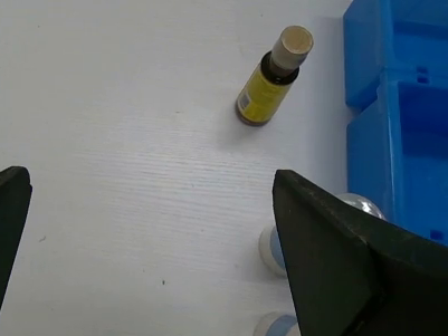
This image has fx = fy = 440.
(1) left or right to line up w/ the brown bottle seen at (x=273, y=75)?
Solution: right
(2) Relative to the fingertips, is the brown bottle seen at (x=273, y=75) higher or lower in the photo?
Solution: higher
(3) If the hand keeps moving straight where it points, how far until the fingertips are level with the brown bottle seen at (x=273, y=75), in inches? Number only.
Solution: 8.3
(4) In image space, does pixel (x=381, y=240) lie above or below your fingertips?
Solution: below
